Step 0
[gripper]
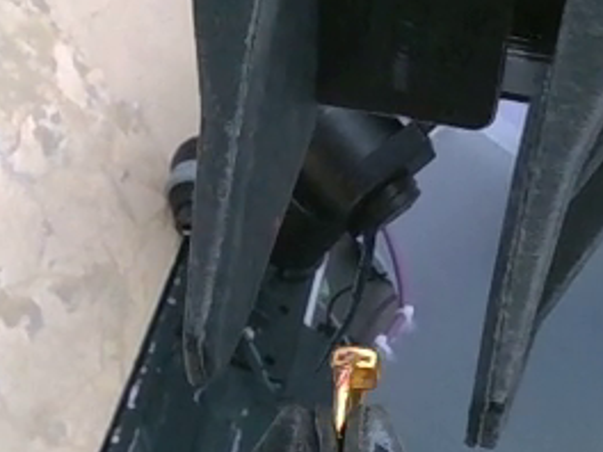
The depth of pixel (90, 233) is 56.1 centimetres.
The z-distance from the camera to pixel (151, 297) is 55.9 centimetres.
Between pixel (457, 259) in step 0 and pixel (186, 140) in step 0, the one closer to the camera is pixel (186, 140) in step 0.
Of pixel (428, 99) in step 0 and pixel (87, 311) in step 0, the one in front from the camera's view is pixel (428, 99) in step 0.
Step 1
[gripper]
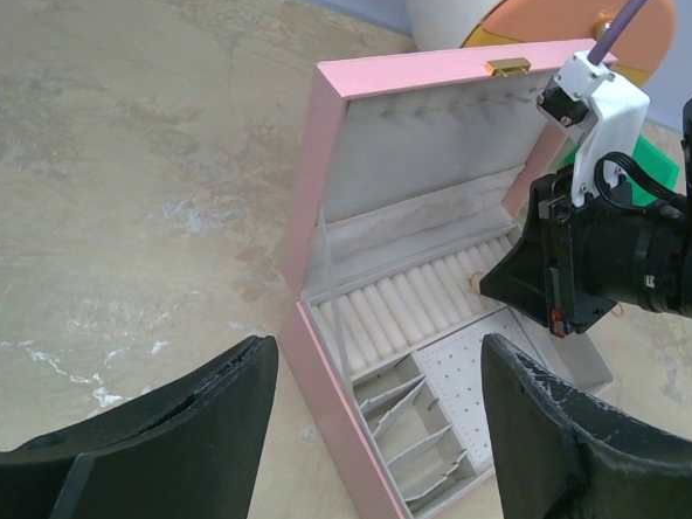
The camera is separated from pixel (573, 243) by 27.1 centimetres.
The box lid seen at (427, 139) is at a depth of 32.1 centimetres.
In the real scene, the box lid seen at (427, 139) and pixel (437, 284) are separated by 13.9 centimetres, point to point.
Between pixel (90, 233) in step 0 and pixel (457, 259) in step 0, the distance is 29.2 centimetres.
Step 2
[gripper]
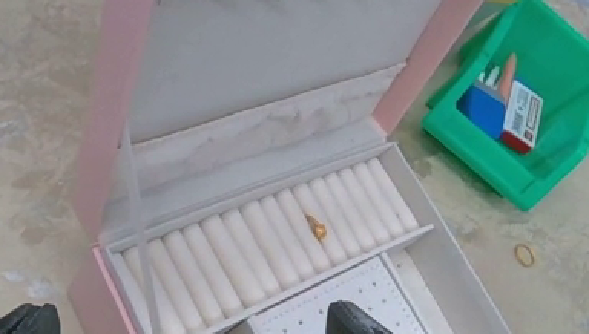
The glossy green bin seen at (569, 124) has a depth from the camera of 62.7 centimetres.
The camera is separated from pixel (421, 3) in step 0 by 18.1 centimetres.
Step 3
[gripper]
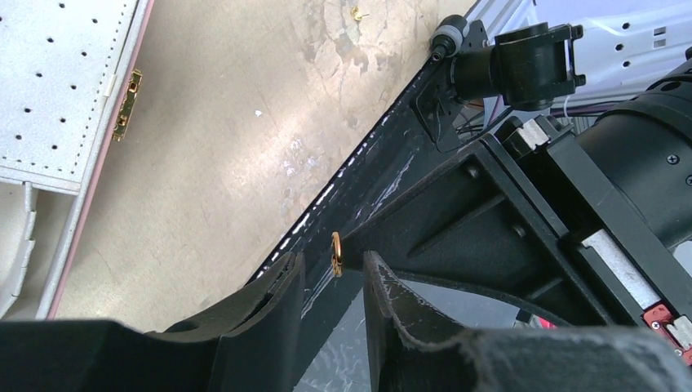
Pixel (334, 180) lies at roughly 35.9 centimetres from the camera.
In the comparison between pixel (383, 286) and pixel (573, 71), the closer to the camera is pixel (383, 286).
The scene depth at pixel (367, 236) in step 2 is 43.5 centimetres.
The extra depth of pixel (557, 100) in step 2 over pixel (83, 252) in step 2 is 27.2 centimetres.
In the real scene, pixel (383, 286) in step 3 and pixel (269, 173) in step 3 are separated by 23.1 centimetres, point to point.
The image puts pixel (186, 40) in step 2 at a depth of 27.9 centimetres.
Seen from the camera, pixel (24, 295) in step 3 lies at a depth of 15.1 centimetres.
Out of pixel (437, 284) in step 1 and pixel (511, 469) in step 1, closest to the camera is pixel (511, 469) in step 1.
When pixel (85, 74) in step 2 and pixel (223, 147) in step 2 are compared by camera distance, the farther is pixel (85, 74) in step 2.
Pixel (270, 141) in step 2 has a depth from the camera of 40.5 centimetres.
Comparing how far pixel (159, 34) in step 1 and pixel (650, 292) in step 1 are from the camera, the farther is pixel (159, 34) in step 1.
